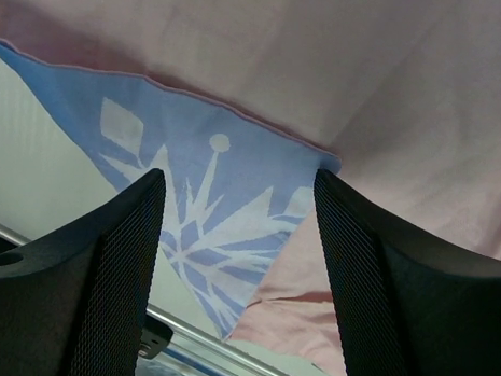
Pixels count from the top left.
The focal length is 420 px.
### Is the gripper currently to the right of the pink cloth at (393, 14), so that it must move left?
Nope

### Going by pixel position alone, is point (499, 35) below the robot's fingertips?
Nope

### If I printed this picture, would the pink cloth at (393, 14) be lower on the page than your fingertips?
Nope

